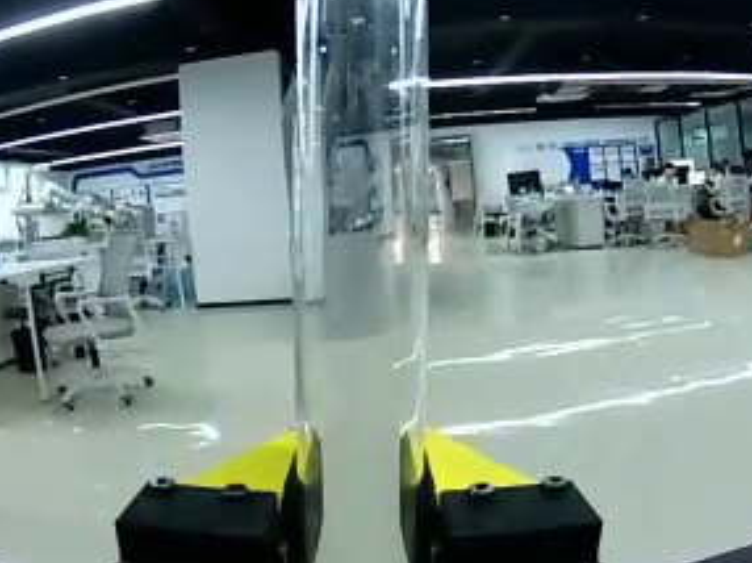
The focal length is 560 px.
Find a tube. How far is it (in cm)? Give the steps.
Location: (361, 14)
Opposite edges: (295, 302), (424, 302)
Span in pixels = 424 - 295 = 129 px
Physical span ≈ 2.1 cm
Depth = focal length × physical span / span in pixels = 560 × 2.1 / 129 = 9.1 cm
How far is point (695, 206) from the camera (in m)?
5.490
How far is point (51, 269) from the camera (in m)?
2.931
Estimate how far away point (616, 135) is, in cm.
556.4
